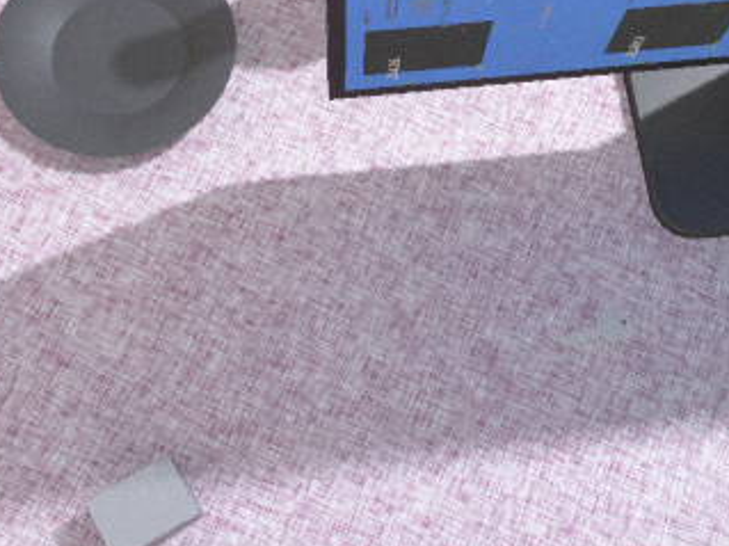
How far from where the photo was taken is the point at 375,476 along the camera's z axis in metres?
0.544

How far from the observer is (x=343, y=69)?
49.5 cm

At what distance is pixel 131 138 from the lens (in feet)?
1.916

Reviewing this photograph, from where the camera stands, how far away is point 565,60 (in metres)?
0.512

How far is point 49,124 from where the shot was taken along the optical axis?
0.585 metres

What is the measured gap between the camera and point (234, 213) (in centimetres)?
58.5

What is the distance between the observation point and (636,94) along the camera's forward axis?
0.604 metres

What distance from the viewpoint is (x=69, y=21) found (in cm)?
61.5

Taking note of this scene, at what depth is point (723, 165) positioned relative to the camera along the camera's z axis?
592mm
